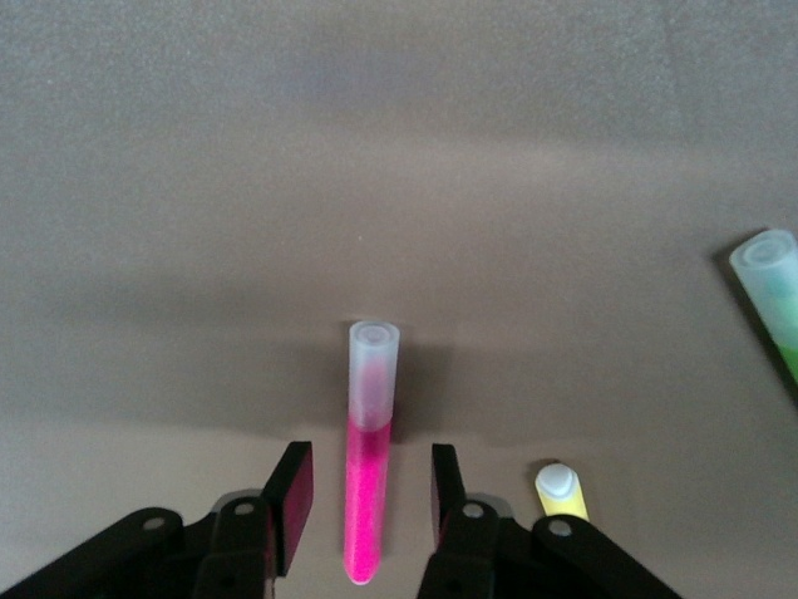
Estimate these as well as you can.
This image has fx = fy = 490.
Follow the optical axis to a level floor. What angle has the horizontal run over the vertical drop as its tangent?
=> ~31 degrees.
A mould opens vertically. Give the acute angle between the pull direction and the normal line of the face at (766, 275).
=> ~22 degrees.
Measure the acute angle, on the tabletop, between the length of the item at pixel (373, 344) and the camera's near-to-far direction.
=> ~1 degree.
